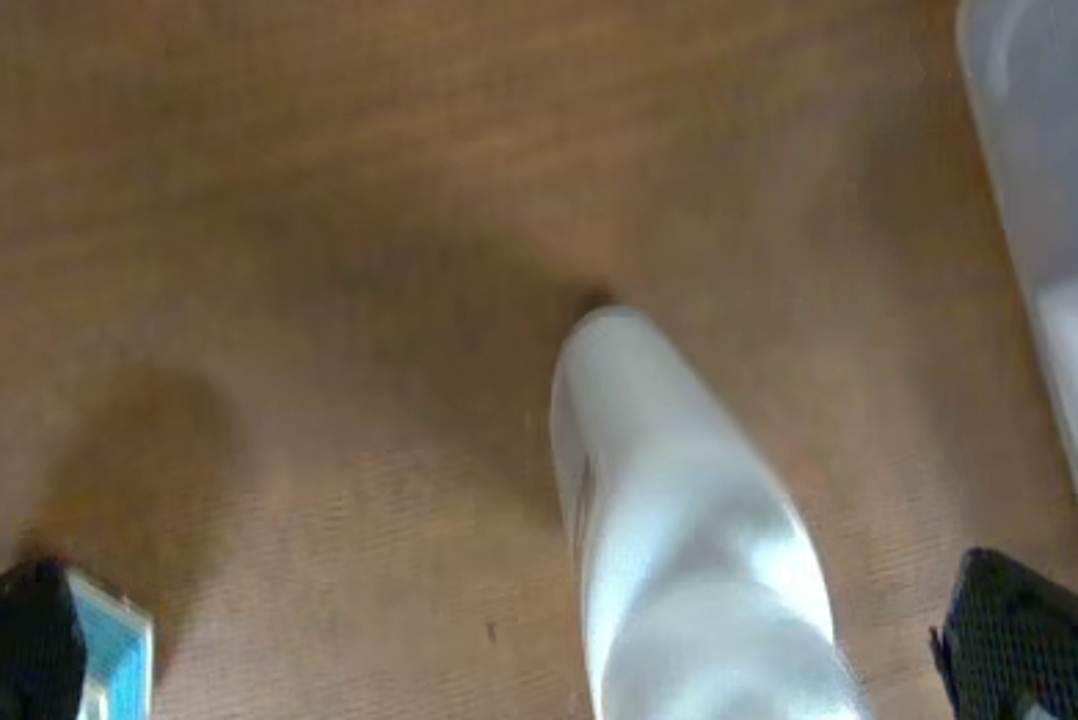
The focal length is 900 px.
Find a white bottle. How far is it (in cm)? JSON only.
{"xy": [729, 702], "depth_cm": 9.0}
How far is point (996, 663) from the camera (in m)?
0.086
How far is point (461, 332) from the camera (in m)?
0.202
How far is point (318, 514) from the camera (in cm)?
20.7
